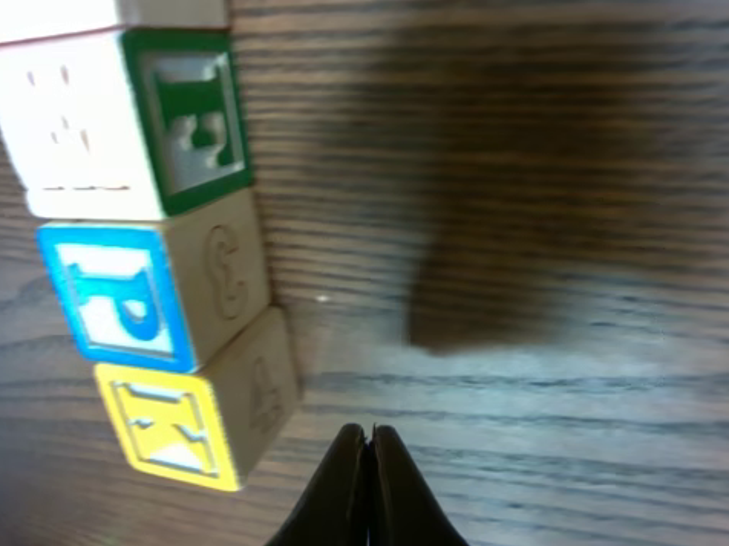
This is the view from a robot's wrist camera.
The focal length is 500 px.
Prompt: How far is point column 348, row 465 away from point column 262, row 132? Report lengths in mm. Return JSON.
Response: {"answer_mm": 68}

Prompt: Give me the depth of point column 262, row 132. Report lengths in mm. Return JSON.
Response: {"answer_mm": 103}

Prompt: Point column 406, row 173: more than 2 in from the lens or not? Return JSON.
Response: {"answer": true}

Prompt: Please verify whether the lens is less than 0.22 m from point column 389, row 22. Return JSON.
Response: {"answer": true}

